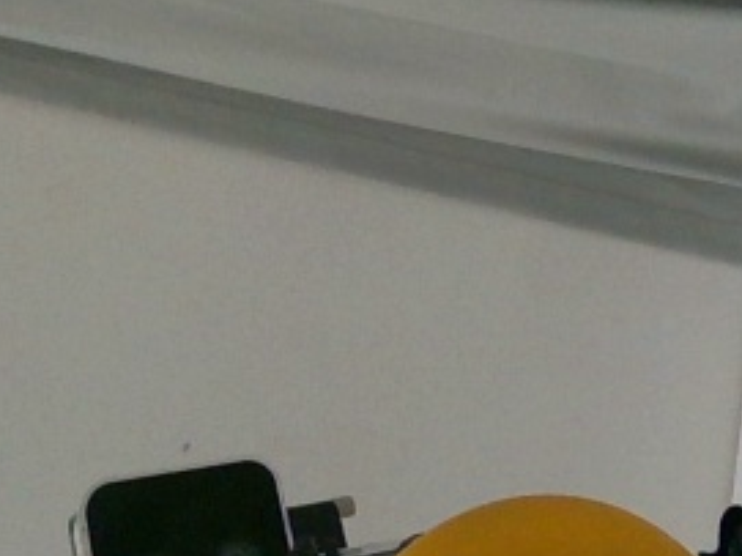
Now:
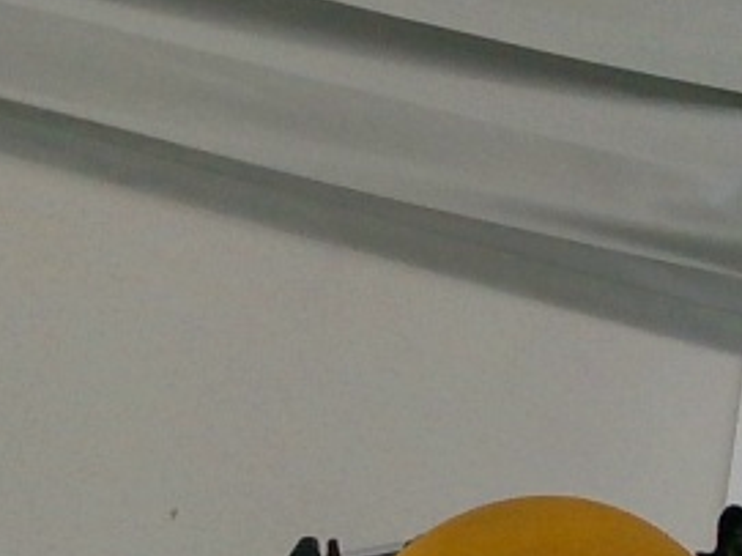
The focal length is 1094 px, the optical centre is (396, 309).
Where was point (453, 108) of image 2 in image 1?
[451, 22]
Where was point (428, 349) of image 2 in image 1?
[436, 273]
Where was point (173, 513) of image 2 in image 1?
[186, 447]
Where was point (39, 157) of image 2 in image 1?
[34, 94]
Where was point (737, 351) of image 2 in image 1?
out of view
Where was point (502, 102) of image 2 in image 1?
[501, 14]
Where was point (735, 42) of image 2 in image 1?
out of view
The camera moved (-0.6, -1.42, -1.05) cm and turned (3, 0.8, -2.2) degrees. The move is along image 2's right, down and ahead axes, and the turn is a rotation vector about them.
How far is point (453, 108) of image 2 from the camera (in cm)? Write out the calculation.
In image 1: (451, 22)
Lens distortion: small
Corrected for the turn = (451, 22) rotated by (-3, -0.8, 2.2) degrees = (445, 85)
Disparity in y = 85 - 108 = -23 px
Pixels from centre = 85 - 309 = -224 px
Depth = (focal length * move down - pixels from centre * move ahead) / disparity = (1094 * (-1.42) - (-224) * (-1.05)) / (-23) = (-1553.48 - 235.2) / (-23) = -1788.68 / (-23) = 77.8 cm
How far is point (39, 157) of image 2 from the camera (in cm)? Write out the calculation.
In image 1: (34, 94)
Lens distortion: small
Corrected for the turn = (34, 94) rotated by (-3, -0.8, 2.2) degrees = (28, 138)
Disparity in y = 138 - 157 = -19 px
Pixels from centre = 138 - 309 = -171 px
Depth = (focal length * move down - pixels from centre * move ahead) / disparity = (1094 * (-1.42) - (-171) * (-1.05)) / (-19) = (-1553.48 - 179.55) / (-19) = -1733.03 / (-19) = 91.2 cm
